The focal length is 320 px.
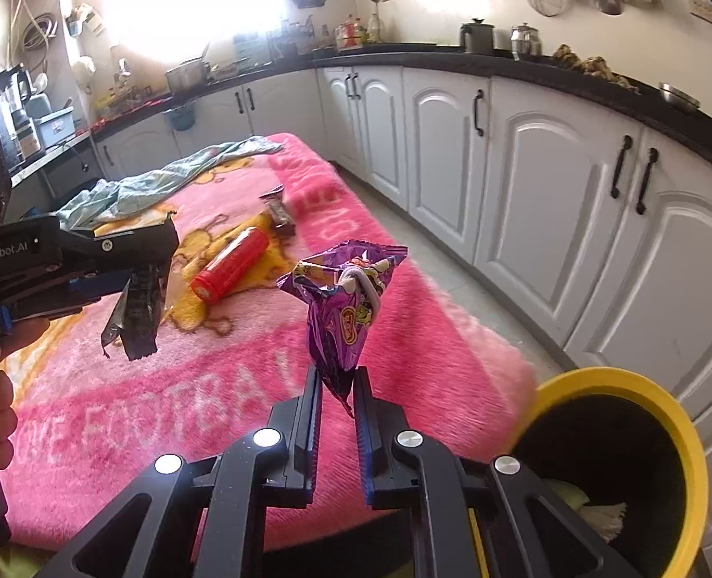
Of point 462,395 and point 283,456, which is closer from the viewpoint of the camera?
point 283,456

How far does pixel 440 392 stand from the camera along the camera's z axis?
7.58 inches

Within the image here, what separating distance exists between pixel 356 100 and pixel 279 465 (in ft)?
4.852

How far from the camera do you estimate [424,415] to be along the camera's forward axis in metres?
0.182

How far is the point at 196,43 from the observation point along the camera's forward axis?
1401 mm

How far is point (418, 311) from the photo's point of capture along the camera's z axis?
0.246 metres

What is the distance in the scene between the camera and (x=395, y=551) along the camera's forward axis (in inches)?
7.62

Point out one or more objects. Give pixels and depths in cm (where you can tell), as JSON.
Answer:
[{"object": "yellow bin", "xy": [677, 424]}, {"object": "purple wrapper", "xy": [340, 320], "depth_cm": 11.5}]

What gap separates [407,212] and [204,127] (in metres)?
1.135

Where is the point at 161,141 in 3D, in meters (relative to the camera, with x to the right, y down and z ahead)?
(-1.002, -0.785, 1.314)

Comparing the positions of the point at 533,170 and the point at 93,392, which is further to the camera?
the point at 533,170

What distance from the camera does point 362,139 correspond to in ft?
4.519

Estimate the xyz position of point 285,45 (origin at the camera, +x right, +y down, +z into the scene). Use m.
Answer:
(-0.439, -1.648, 1.644)

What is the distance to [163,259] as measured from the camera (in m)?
0.134

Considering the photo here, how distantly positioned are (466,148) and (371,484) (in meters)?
0.909

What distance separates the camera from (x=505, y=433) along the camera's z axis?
17.3 centimetres

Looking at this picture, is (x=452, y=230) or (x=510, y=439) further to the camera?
(x=452, y=230)

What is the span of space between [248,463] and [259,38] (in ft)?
7.811
